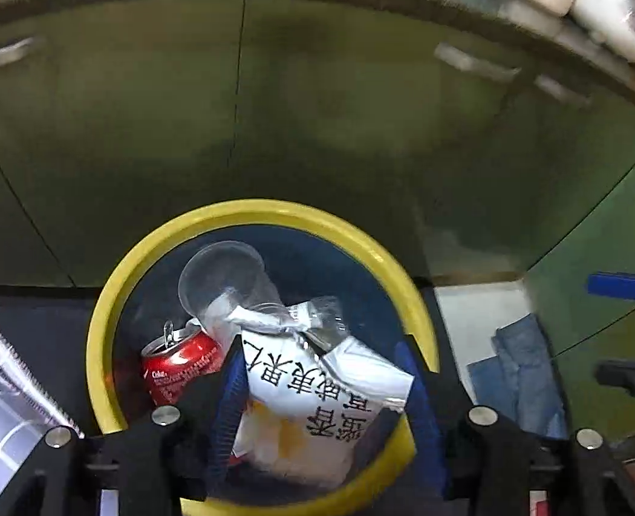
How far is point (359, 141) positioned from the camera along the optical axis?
52.8 cm

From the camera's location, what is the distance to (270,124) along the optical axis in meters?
0.479

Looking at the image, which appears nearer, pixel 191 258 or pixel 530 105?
pixel 191 258

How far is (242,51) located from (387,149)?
0.270 m

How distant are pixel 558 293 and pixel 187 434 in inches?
45.46

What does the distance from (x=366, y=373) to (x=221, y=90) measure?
16.54 inches

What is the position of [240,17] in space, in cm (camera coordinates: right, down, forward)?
(-8.5, -26.1, 33.7)

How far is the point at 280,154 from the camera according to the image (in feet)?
1.740

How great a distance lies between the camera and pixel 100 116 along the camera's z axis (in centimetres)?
40.9

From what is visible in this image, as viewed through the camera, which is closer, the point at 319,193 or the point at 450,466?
the point at 450,466

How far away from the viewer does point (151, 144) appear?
47.0 centimetres

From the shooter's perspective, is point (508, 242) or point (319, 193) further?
point (508, 242)

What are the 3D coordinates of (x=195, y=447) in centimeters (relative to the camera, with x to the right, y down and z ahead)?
(-2.6, 4.1, 6.9)

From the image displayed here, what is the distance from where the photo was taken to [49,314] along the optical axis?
2.555 feet

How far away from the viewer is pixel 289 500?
0.192 m

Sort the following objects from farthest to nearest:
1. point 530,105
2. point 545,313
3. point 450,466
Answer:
point 545,313 > point 530,105 > point 450,466

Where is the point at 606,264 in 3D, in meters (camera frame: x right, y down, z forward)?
(0.749, 0.018, 0.754)

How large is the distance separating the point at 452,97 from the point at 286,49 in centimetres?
24.3

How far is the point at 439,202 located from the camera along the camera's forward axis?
690mm

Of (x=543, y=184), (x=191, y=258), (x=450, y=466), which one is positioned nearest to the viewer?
(x=450, y=466)

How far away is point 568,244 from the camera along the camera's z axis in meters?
0.884

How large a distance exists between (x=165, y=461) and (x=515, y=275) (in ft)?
4.040

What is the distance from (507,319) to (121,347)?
1148 millimetres
